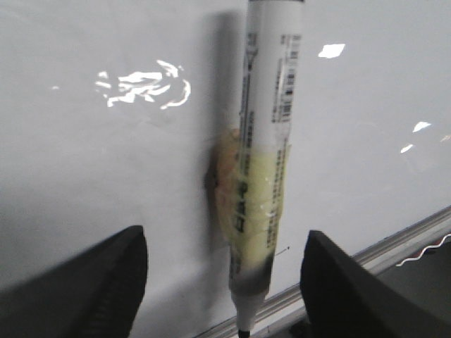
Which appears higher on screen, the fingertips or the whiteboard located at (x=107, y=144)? The whiteboard located at (x=107, y=144)
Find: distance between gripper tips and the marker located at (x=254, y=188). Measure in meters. Approx. 0.028 m
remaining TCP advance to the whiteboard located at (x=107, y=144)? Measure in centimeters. Approx. 0.5 cm
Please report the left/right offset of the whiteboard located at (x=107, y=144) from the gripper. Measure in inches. Left 1.4 in
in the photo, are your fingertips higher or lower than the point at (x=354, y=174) Lower
